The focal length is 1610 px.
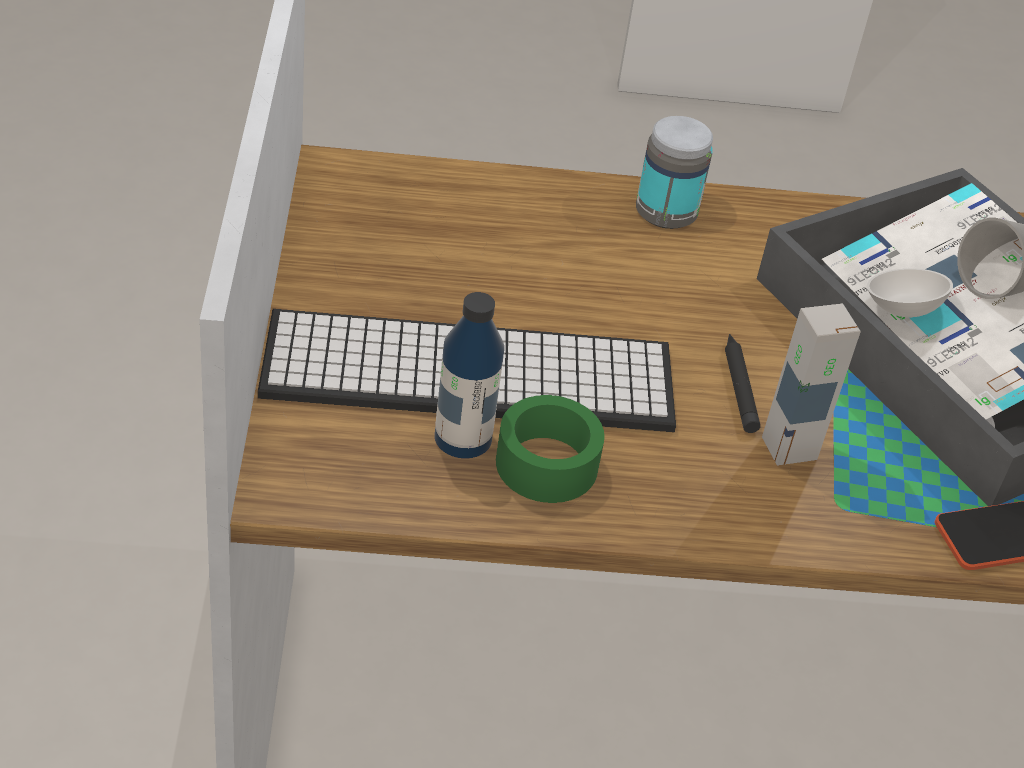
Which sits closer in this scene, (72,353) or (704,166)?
(704,166)

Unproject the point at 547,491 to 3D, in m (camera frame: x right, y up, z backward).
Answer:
(0.035, -0.106, -1.585)

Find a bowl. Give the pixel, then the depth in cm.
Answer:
(909,291), 181.0 cm

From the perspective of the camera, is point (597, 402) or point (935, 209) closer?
point (597, 402)

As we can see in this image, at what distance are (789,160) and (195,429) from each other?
1506 millimetres

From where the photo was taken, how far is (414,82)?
142.41 inches

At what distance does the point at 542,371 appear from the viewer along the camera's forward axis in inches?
67.48

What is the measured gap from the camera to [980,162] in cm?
362.2

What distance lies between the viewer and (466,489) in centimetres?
159.8

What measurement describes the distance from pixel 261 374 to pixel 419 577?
97.8 centimetres

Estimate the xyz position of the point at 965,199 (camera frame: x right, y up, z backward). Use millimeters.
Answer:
(533, 217, -1893)

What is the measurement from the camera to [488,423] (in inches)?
63.30

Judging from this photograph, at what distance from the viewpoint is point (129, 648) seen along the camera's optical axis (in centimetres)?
242.7

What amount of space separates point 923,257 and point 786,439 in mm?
345

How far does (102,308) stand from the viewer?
9.735ft

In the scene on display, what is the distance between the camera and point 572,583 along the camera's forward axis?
102.72 inches

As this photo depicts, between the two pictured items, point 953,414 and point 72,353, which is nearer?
point 953,414

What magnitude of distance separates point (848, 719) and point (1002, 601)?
922mm
